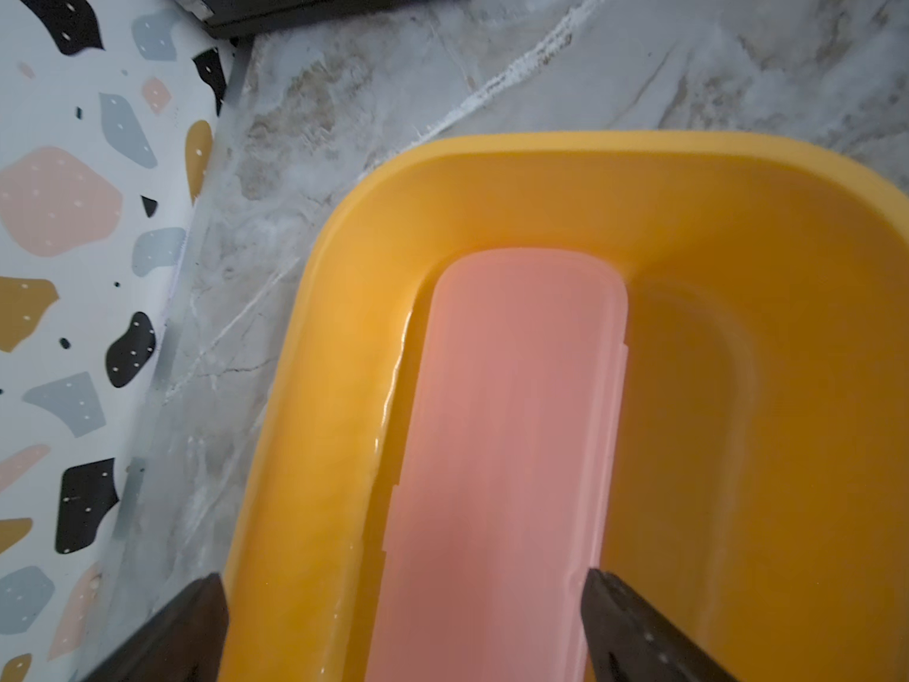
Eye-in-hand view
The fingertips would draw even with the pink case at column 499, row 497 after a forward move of 4.9 cm.
